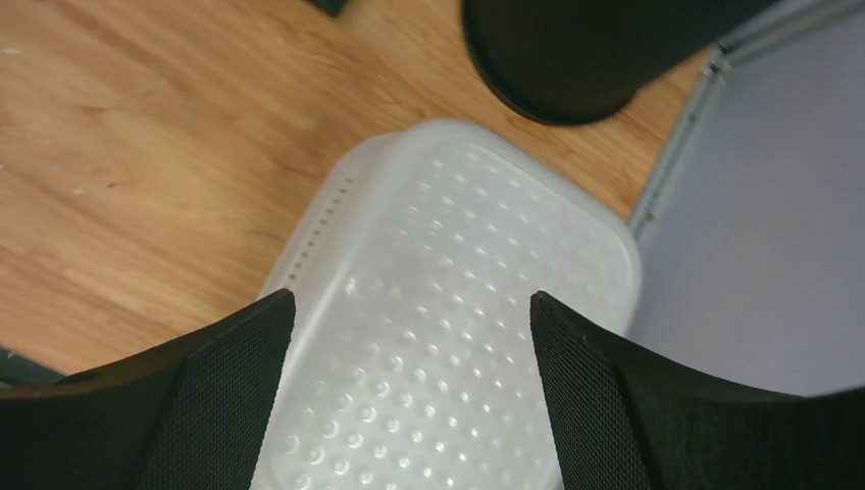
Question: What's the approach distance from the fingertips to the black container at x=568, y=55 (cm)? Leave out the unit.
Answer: 28.4

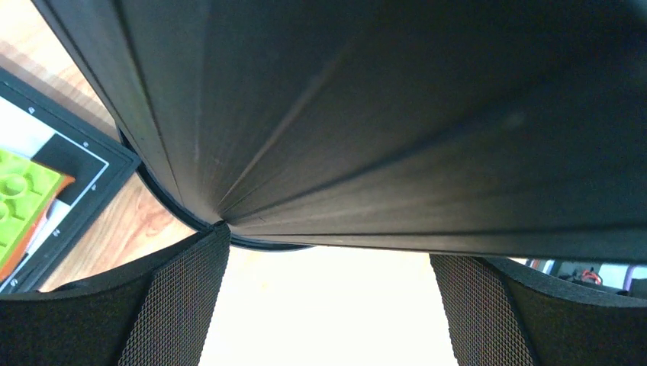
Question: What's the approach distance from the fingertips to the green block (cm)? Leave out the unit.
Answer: 3.4

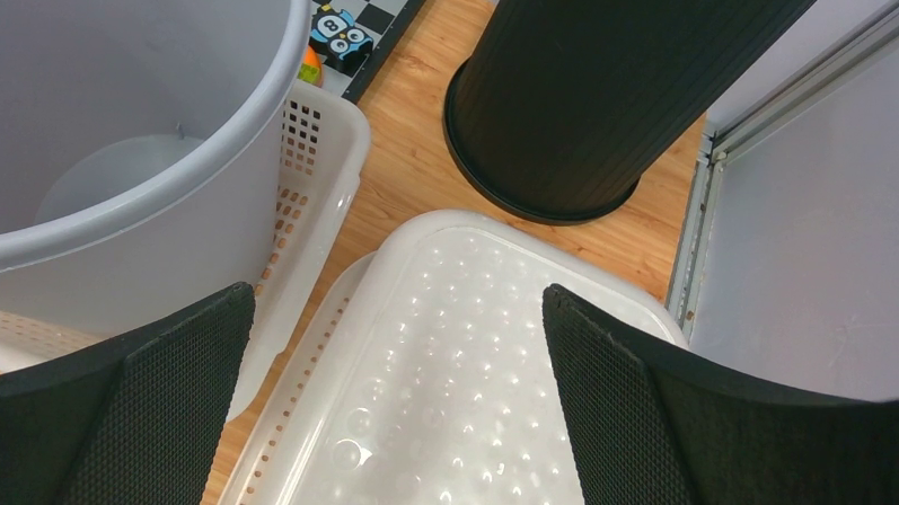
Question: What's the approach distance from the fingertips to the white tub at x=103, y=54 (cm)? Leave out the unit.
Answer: 24.7

